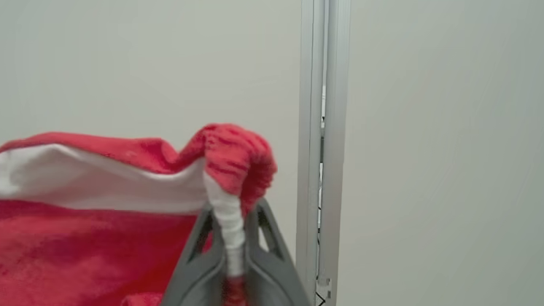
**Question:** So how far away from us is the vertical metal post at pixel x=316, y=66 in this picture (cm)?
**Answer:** 60.0 centimeters

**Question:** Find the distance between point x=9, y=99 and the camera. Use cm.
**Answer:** 74.9 centimeters

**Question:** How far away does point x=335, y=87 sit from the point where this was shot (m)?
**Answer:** 0.595 meters

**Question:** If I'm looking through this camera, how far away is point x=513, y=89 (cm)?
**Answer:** 53.9 centimeters

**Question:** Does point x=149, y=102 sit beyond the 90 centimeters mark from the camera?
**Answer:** No

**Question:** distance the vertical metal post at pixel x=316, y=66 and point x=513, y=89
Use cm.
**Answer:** 27.8 centimeters

